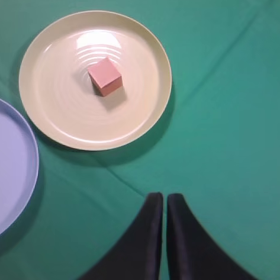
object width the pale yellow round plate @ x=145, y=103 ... 18.9 cm
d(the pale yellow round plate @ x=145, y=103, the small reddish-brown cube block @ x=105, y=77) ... 6.0 cm
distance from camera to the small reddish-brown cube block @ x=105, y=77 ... 35.3 cm
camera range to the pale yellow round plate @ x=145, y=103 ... 37.8 cm
